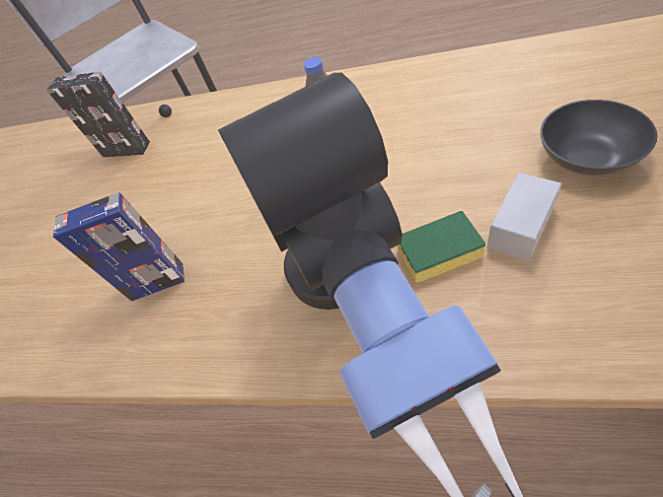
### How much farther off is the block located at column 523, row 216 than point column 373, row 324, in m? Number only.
0.174

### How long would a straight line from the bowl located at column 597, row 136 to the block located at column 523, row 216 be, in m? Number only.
0.231

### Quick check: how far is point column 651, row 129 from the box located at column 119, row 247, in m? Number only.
0.743

